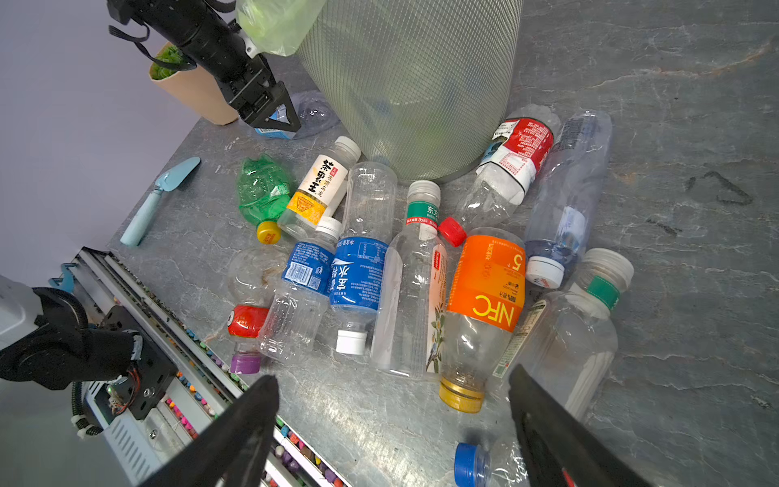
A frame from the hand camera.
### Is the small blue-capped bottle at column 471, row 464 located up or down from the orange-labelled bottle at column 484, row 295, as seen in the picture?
Down.

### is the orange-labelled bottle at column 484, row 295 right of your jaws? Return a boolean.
True

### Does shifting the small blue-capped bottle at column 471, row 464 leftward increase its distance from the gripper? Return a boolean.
False

